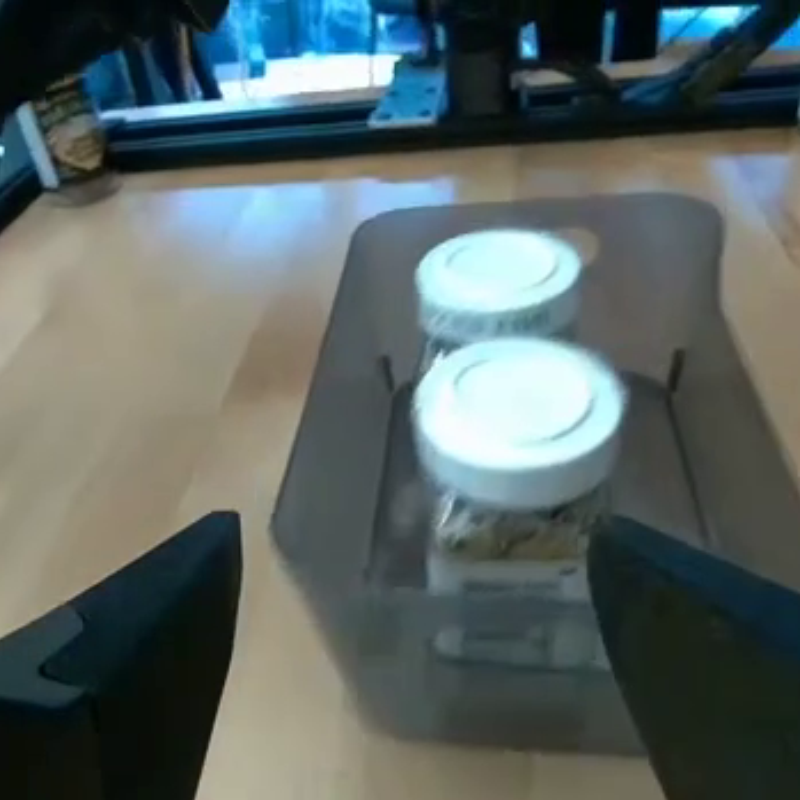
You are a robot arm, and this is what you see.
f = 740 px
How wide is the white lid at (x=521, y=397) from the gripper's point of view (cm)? 4.3 centimetres
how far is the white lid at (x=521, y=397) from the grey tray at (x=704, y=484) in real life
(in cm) 15.0 centimetres
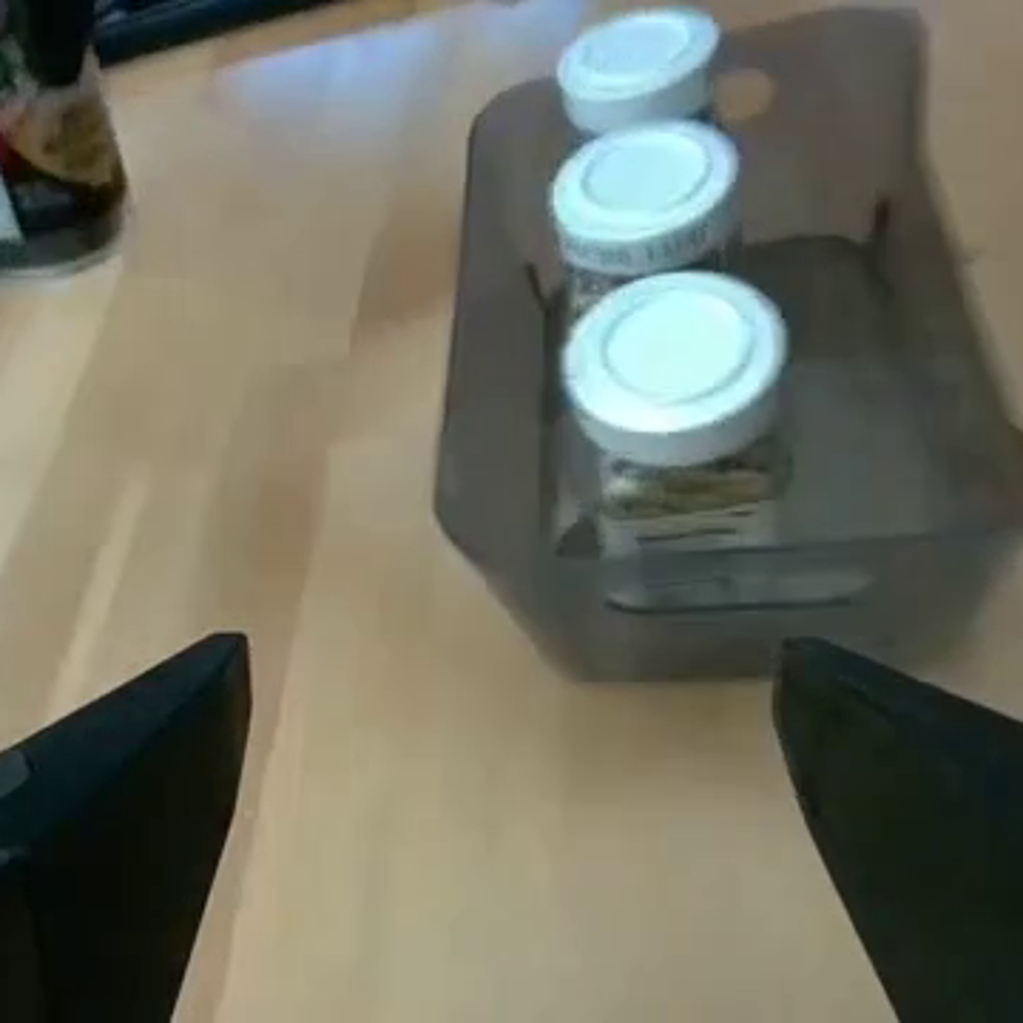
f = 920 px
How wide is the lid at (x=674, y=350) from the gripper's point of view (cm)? 4.4 centimetres
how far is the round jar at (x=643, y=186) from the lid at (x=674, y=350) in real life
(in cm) 5.5 centimetres
